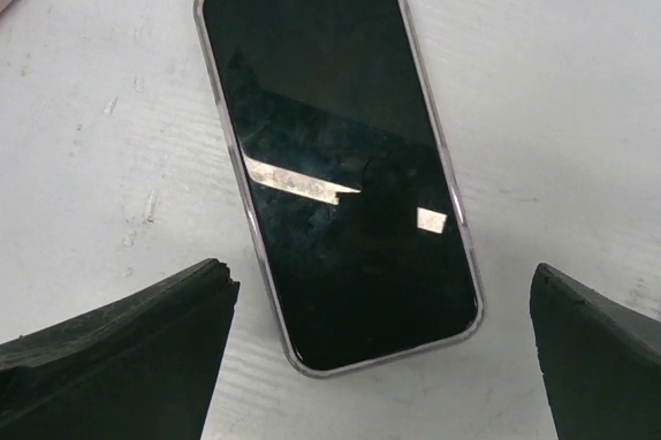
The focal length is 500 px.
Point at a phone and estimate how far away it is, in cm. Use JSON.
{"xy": [351, 199], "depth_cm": 18.5}
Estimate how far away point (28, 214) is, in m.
0.188
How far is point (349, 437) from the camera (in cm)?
19.3
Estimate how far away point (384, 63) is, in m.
0.183
